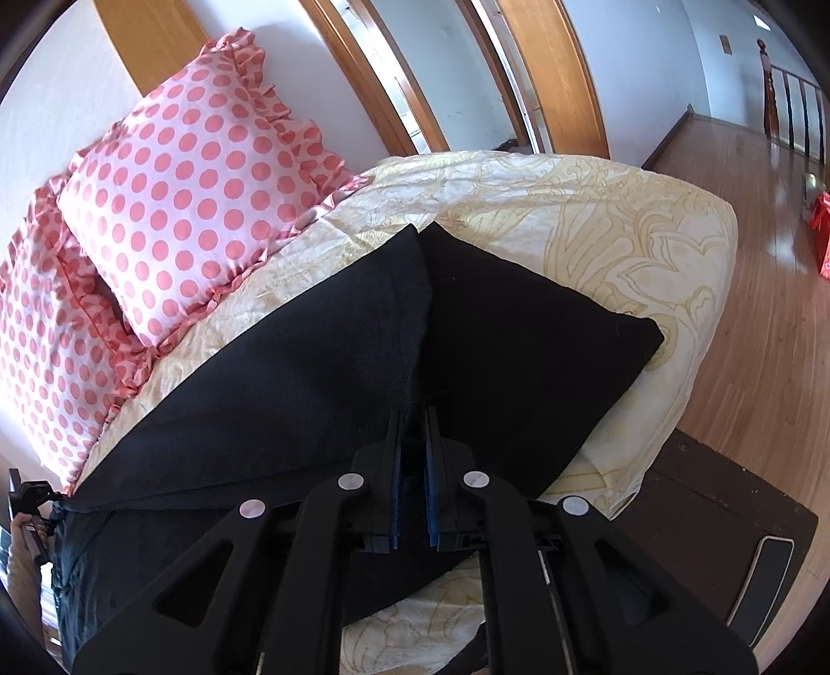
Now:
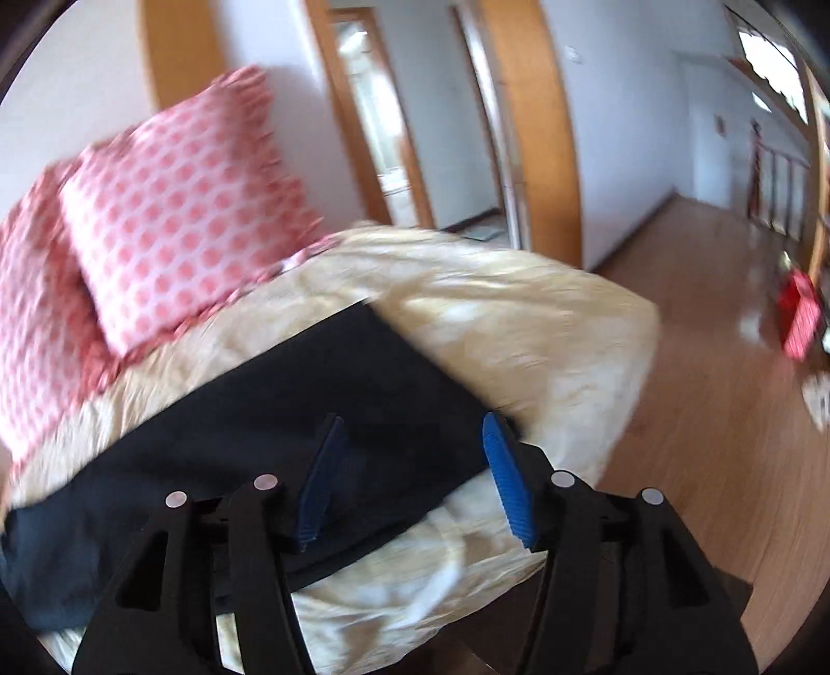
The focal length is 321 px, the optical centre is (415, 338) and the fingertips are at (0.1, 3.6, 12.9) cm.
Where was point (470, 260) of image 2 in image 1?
[529, 170]
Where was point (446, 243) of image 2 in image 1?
[496, 158]
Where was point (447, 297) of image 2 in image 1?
[515, 208]
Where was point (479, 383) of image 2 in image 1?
[591, 289]
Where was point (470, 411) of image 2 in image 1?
[593, 321]
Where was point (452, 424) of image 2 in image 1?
[576, 337]
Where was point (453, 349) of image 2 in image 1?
[542, 258]
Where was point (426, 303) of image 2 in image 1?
[493, 217]
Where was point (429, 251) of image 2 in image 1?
[480, 167]
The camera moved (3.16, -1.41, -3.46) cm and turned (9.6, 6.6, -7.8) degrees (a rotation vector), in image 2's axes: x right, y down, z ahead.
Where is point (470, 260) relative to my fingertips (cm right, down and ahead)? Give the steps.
Same point in image 1: (529, 170)
Lens distortion: too large to triangulate
Depth ≈ 30.7 cm
Right of the camera ≈ 5.5 cm
Down from the camera ≈ -7.7 cm
From the fingertips = (right, down, depth) - fingertips = (5.5, -7.7, 30.7) - (0.1, 3.6, 12.9) = (5.4, -11.3, 17.8) cm
Between the fingers? no
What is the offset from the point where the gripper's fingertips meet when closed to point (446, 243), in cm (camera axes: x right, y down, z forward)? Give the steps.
Same point in image 1: (496, 158)
Lens distortion: too large to triangulate
Depth ≈ 35.1 cm
Right of the camera ≈ 3.6 cm
Down from the camera ≈ -10.7 cm
From the fingertips = (right, down, depth) - fingertips = (3.6, -10.7, 35.1) - (0.1, 3.6, 12.9) = (3.5, -14.3, 22.2) cm
Between the fingers? no
